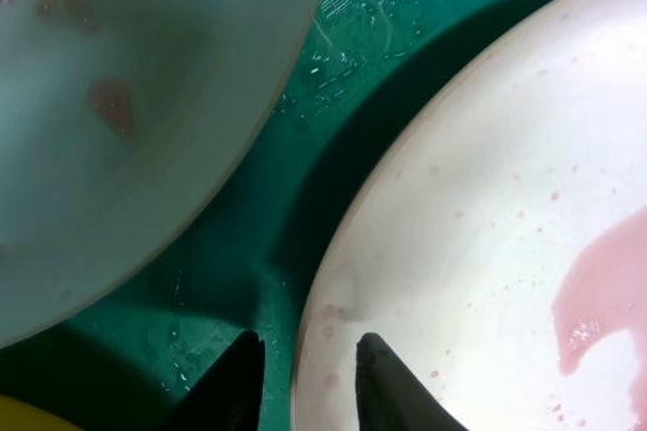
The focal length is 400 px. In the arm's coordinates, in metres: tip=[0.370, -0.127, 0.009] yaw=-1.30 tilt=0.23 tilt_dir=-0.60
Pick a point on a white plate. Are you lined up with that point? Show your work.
White plate: pixel (507, 171)
Where the gripper would land: (302, 335)
Error right in the picture ≈ 0.053 m
Error up in the picture ≈ 0.040 m
Picture right, in the arm's axes = (cos(yaw), sin(yaw)) = (cos(-1.30), sin(-1.30)) = (0.267, -0.964)
Picture up, in the arm's axes = (-sin(yaw), cos(yaw)) = (0.964, 0.267)
Move = error right × picture right + error up × picture up = 0.053 × (0.267, -0.964) + 0.040 × (0.964, 0.267) = (0.053, -0.040) m
Target = tip + move = (0.370, -0.127) + (0.053, -0.040) = (0.423, -0.167) m
Distance to move = √(0.053² + (-0.040)²) = 0.066 m
Lined up (within 0.02 m)? 0.066 ≥ 0.02, so no
